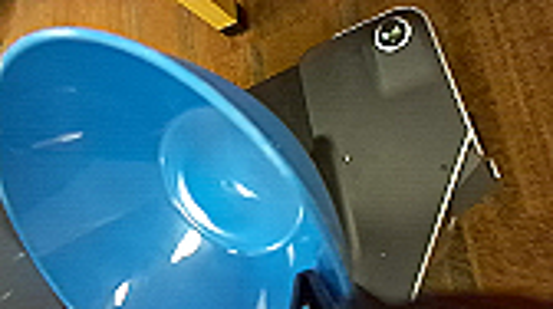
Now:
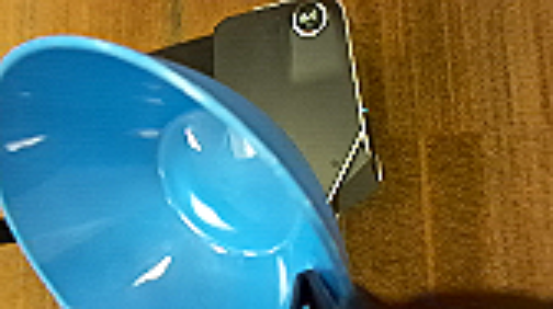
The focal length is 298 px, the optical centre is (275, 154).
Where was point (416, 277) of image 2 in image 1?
out of view
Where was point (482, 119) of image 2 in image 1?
out of view
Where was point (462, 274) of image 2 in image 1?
out of view
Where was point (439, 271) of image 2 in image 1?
out of view
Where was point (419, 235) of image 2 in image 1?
out of view
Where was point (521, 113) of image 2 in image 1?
out of view
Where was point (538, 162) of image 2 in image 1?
out of view
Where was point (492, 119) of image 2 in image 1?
out of view
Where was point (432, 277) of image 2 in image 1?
out of view
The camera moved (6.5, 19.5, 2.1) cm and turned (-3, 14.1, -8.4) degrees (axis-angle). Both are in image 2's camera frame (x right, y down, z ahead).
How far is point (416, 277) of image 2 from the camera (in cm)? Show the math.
Match in image 1: out of view, so can't triangulate
Estimated depth ≈ 65.7 cm
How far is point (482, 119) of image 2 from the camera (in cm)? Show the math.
Match in image 1: out of view, so can't triangulate
Estimated depth ≈ 64.4 cm
